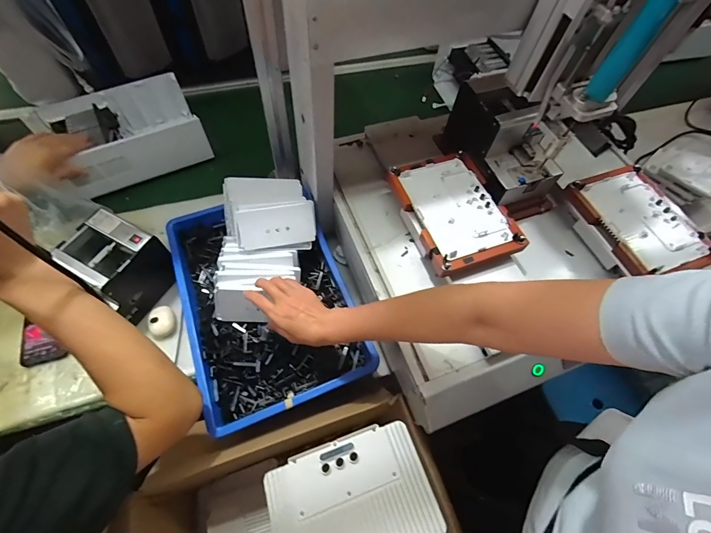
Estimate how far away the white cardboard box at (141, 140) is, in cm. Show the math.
Edge pixels: (36, 109), (213, 157)
Physical size ≈ 44.5 cm
Size in the image = √((213 − 36)² + (157 − 109)²) = 183 px
Focal length ≈ 350 px
Depth = focal length × physical size ÷ size in the image = 350 × 44.5 ÷ 183 = 85.1 cm
